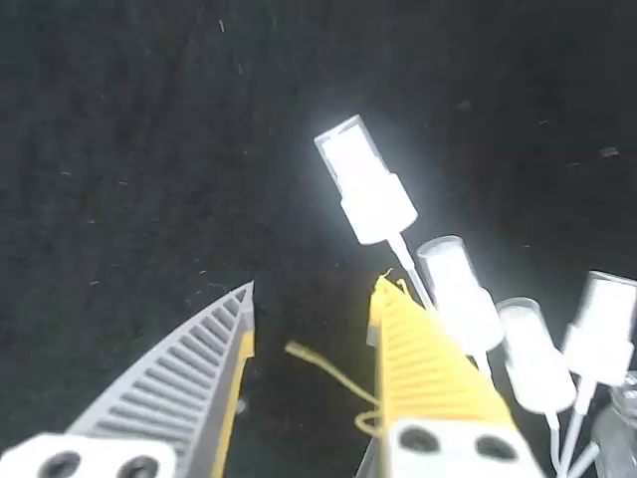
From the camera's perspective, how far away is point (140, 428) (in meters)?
0.08

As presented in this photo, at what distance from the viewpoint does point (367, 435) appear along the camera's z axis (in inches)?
7.67

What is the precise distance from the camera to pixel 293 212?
173 mm

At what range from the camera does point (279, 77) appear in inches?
6.41

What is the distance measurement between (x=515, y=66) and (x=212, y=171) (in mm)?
120

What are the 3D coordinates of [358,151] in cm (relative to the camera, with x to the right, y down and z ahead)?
(1.8, -2.8, 15.8)

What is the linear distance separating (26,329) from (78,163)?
0.07m

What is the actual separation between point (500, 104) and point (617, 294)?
0.09 m

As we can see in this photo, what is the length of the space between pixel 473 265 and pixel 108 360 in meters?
0.15

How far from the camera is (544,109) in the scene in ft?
0.57

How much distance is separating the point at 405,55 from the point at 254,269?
0.10 meters

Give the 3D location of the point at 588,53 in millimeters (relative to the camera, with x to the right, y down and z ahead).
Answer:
(108, -69, 173)

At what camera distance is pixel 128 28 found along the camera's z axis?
0.15 m

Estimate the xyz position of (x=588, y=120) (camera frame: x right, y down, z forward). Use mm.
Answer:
(111, -44, 178)

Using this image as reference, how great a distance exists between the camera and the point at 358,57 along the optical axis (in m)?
0.17

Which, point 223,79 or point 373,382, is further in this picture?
point 373,382

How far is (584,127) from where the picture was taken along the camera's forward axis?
0.584ft

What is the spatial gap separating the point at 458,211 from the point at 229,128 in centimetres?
9.4

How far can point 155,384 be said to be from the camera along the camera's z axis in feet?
0.30
